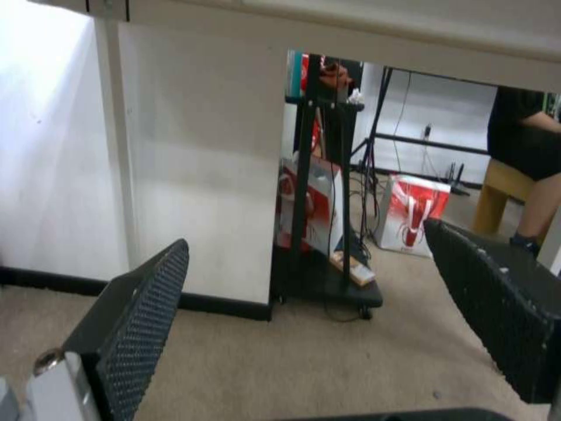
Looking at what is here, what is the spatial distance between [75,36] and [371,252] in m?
1.388

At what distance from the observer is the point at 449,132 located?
288.3 centimetres

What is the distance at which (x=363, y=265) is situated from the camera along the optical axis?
1191 millimetres

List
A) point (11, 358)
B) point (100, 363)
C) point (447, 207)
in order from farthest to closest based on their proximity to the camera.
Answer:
point (447, 207), point (11, 358), point (100, 363)

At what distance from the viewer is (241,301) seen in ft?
3.242

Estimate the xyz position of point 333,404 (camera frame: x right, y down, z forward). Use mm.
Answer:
(139, 384, 780)

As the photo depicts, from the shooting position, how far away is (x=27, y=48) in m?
0.766

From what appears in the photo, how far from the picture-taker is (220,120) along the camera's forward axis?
81.6 cm

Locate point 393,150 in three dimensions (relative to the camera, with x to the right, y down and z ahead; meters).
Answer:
(1.125, -0.511, 2.896)

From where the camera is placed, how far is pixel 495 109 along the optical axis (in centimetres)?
178.2

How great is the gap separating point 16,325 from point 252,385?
0.735 metres

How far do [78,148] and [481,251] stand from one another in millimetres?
1026

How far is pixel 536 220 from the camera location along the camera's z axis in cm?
157.9

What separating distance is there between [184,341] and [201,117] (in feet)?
1.676

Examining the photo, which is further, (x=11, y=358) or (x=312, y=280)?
(x=312, y=280)

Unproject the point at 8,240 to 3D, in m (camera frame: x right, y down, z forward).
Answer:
(-0.909, 0.054, 0.922)

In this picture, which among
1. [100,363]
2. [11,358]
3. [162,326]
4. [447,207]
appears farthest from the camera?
[447,207]

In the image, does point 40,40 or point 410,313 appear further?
point 410,313

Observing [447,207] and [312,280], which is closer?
[312,280]

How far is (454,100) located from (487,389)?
8.252 feet

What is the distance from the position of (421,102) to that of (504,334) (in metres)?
3.150

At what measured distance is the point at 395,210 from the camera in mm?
1518

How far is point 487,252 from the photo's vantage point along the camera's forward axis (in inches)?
3.40
